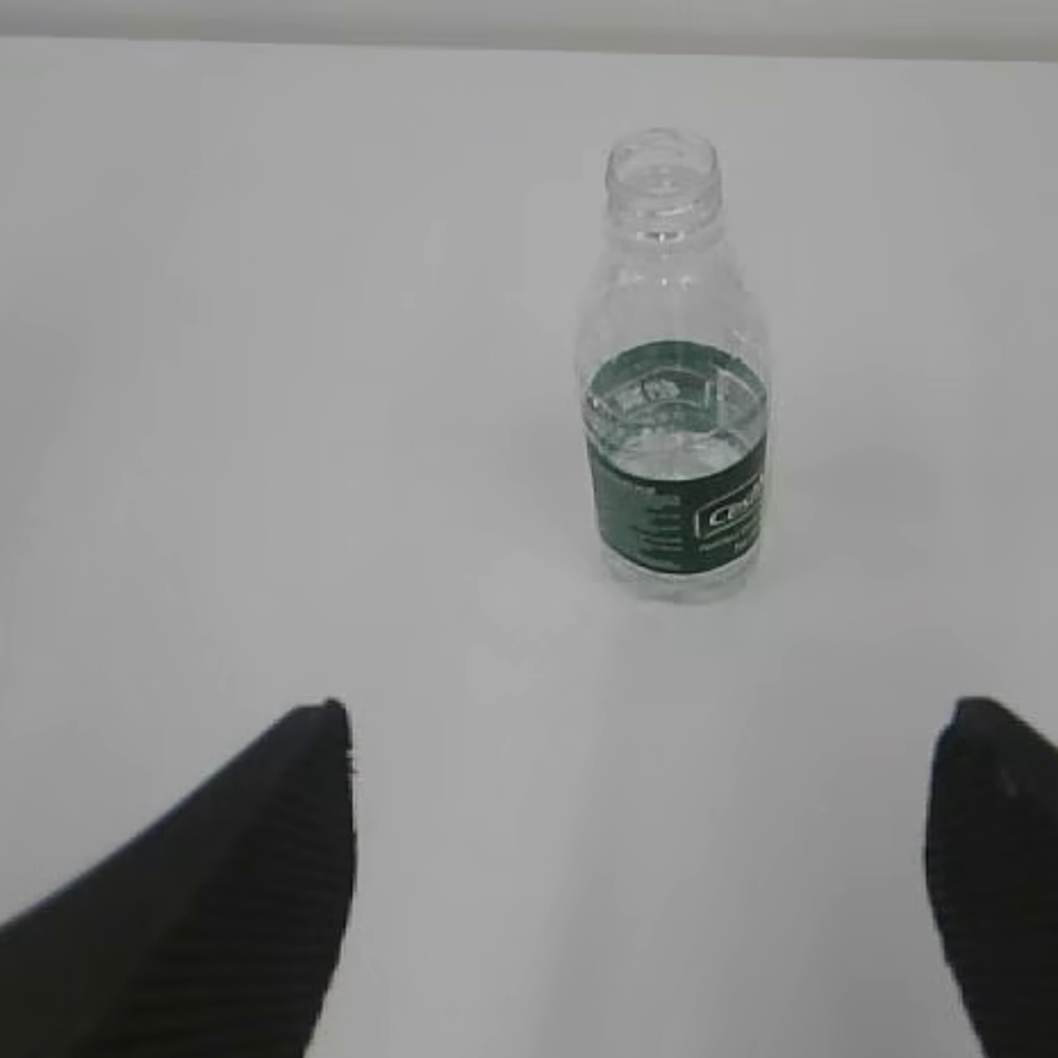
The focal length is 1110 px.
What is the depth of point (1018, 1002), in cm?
9.4
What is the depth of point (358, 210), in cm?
53.4
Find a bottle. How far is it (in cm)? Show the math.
Location: (670, 342)
Edges: (579, 365), (767, 365)
Size in the image = 767 − 579 = 188 px
Real size ≈ 5.5 cm
Depth = focal length × real size / size in the image = 1110 × 5.5 / 188 = 32.5 cm
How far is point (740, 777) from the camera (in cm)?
35.8
